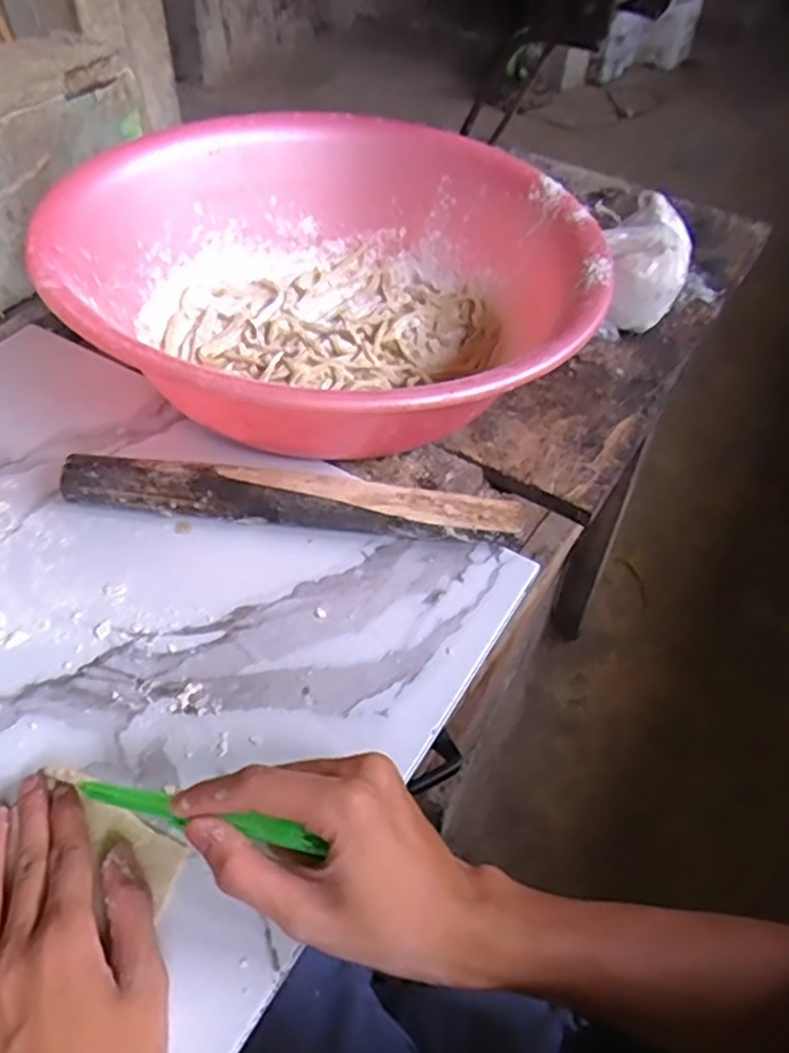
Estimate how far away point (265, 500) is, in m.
0.468
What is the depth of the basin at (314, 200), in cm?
57.7
